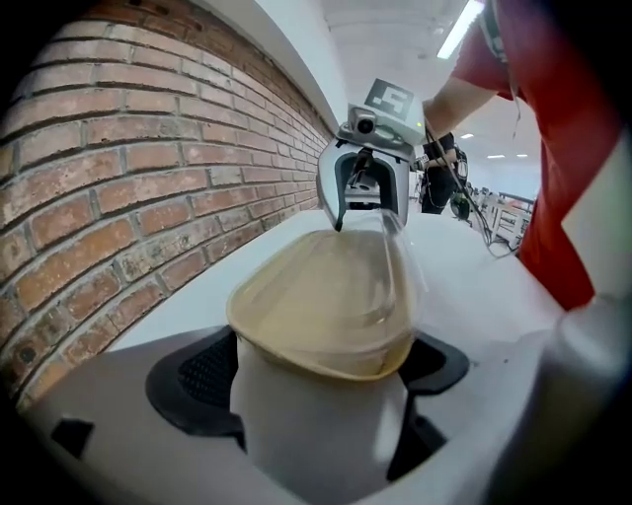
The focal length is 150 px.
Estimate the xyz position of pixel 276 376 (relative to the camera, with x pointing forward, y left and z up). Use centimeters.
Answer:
(8.5, 2.7, -8.6)

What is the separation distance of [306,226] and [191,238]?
290 millimetres

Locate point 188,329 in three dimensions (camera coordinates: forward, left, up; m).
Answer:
(0.114, 0.130, -0.078)

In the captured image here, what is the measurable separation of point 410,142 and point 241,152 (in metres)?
0.454

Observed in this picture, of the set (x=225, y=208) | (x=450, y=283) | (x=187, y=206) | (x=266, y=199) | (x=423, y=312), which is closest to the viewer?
(x=423, y=312)

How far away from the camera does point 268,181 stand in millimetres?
533

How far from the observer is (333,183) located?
0.156 m

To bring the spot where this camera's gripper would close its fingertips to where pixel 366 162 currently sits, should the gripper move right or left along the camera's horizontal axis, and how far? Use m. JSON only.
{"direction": "right", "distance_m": 0.059}

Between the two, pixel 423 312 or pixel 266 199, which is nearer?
pixel 423 312

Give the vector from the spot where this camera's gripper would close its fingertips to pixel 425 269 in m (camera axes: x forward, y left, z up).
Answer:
(0.076, -0.148, 0.030)

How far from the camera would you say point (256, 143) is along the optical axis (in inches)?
17.12

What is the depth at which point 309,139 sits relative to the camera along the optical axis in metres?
0.901

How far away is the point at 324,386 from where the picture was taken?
3.04 inches

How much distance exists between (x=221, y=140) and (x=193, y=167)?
0.125 m

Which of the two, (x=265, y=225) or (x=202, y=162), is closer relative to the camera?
(x=202, y=162)

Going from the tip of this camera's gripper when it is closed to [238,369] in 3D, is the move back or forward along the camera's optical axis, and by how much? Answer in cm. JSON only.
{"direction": "back", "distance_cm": 2.2}

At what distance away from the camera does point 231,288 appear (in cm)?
17.6

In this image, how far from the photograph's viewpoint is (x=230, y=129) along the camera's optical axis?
321 mm

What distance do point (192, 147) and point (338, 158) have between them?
338mm

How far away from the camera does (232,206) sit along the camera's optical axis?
38.5 cm

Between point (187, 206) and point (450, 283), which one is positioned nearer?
point (450, 283)

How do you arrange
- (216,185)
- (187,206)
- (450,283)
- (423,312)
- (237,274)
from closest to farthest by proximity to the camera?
(423,312)
(450,283)
(237,274)
(187,206)
(216,185)

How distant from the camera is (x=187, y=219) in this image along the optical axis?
26.0 centimetres

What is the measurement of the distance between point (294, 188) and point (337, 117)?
0.996 metres

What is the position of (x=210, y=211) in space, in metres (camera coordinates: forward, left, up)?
(0.317, 0.260, 0.103)

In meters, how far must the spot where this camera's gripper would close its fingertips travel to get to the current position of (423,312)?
0.098

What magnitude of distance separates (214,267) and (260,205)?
345 millimetres
